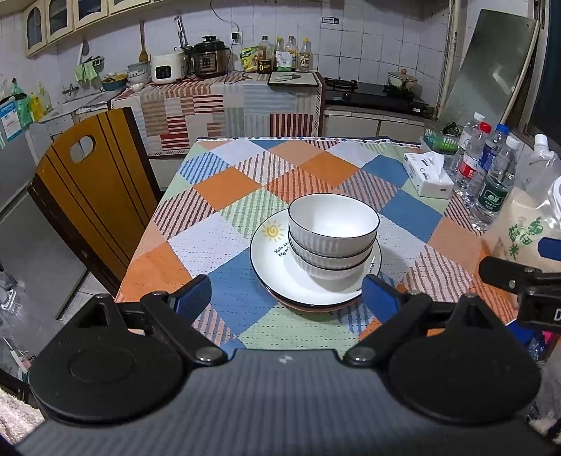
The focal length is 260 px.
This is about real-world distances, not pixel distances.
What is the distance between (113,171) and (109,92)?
1.42 m

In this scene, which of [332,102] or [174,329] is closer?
[174,329]

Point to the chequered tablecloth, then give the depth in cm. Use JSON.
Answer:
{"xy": [245, 182], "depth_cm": 61.2}

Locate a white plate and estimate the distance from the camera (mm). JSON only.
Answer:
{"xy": [273, 260], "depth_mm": 407}

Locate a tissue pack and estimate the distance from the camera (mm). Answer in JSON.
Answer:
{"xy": [425, 173], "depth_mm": 559}

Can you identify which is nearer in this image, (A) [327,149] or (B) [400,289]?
(B) [400,289]

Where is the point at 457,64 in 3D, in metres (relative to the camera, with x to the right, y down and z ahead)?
(0.935, -0.820, 0.992)

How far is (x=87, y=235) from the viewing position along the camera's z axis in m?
0.50

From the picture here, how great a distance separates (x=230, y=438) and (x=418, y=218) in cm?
57.7

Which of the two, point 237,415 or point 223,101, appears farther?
point 223,101

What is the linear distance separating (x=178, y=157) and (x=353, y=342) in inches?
63.78

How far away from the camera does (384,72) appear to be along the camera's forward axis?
1616 mm

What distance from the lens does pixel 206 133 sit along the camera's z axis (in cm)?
151.1

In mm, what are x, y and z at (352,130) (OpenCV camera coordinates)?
(427, -531, 1505)

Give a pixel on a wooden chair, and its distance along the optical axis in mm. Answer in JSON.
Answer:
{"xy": [94, 190], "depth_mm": 548}

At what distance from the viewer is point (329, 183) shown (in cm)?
61.4

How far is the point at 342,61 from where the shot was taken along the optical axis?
159.4 cm

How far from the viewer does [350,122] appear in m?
1.47

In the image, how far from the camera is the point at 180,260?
43.5cm

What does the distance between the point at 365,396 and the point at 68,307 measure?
1.76m

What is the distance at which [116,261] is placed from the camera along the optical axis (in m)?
0.61
